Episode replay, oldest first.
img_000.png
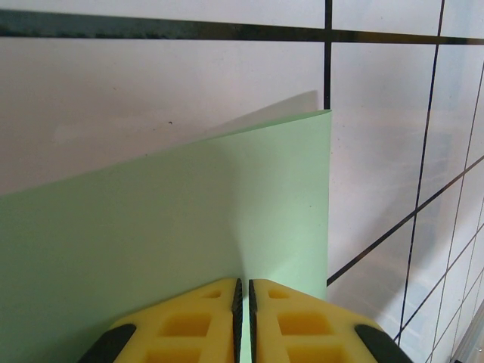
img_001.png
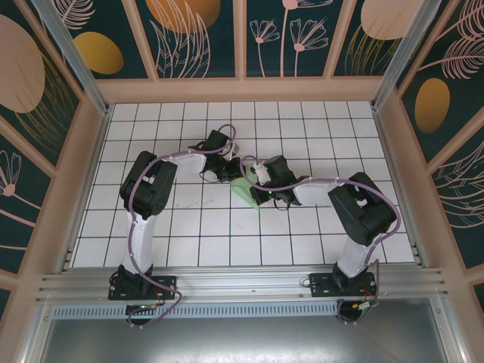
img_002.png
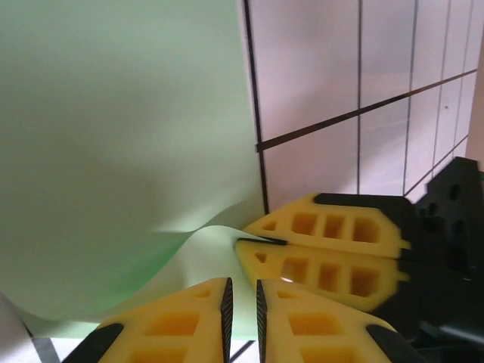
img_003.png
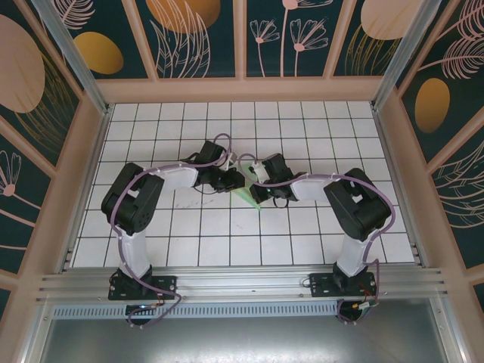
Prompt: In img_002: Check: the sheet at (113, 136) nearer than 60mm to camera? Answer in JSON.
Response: {"estimate": false}

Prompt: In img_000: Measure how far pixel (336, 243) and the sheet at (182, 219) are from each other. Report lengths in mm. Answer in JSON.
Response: {"estimate_mm": 81}

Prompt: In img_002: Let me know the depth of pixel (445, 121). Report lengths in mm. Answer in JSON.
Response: {"estimate_mm": 365}

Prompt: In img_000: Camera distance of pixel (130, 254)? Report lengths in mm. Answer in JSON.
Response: {"estimate_mm": 68}

